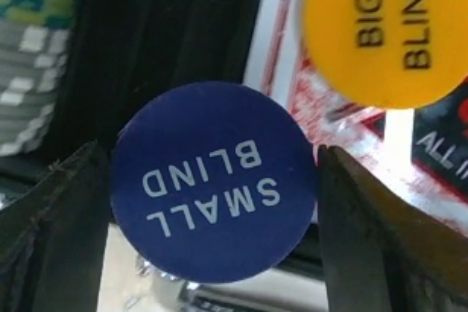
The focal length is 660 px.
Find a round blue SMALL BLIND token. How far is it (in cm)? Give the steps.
Pixel: (213, 154)
Endpoints: (214, 82), (214, 282)
Size in pixels = 282 - 82 = 200 px
Physical size ≈ 4.6 cm
Distance = focal length · physical size / size in pixels = 660 · 4.6 / 200 = 15.2 cm
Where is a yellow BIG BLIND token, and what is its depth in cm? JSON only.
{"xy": [392, 17], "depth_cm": 17.6}
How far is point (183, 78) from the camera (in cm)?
20.4
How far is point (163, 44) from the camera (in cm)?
20.5
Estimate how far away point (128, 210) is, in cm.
14.9
